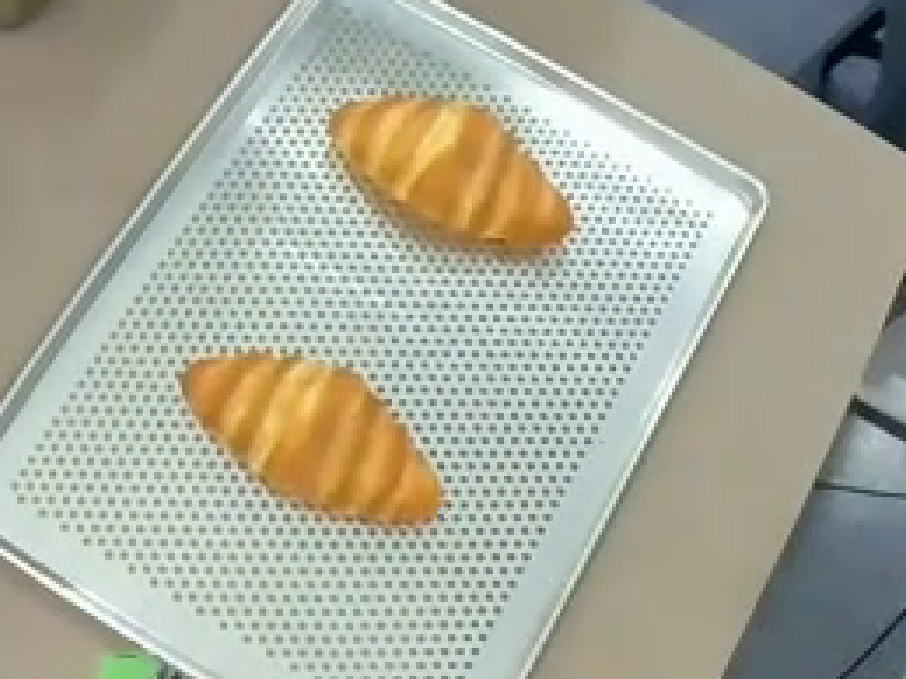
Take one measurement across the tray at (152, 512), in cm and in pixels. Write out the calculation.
Physical span ~ 31.2 cm
Edges: (122, 227), (614, 508)
Span in pixels = sqrt((614 - 122)**2 + (508 - 227)**2) = 567 px
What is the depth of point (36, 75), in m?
0.703
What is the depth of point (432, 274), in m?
0.707
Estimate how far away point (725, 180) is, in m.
0.754
